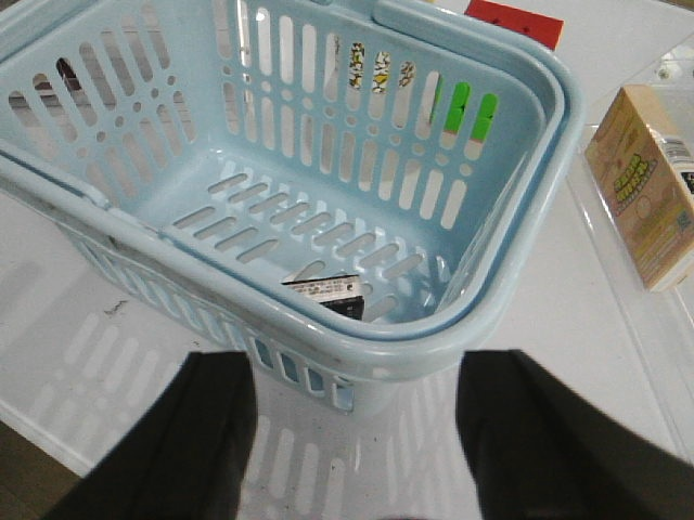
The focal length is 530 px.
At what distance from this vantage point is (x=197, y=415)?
9.1 centimetres

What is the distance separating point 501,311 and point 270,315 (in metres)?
0.094

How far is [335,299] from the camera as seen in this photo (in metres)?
0.354

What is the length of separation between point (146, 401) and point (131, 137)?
203mm

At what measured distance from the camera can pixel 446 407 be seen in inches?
14.88

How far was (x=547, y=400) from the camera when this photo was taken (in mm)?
91

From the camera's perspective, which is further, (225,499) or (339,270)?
(339,270)

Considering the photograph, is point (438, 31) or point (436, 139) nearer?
point (438, 31)

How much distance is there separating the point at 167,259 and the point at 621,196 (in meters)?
0.398

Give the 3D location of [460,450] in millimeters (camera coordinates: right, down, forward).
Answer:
(79, 137, 363)

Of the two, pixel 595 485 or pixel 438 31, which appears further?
pixel 438 31

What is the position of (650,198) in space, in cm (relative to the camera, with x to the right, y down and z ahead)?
(24.1, -3.8, 42.4)

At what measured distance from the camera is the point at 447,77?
0.341 metres

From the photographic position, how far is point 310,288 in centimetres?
35.8

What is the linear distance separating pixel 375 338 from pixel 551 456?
120mm

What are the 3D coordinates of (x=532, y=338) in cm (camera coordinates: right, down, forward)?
(14.6, 7.0, 41.3)

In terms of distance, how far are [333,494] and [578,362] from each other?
205mm

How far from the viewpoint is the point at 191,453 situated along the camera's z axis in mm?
82

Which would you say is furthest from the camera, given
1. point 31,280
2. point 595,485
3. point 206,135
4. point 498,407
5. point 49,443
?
point 206,135

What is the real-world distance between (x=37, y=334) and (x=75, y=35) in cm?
21.4

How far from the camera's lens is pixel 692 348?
0.414 meters

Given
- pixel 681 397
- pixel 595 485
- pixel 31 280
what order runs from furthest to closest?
pixel 31 280 > pixel 681 397 > pixel 595 485

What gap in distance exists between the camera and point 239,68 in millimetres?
429
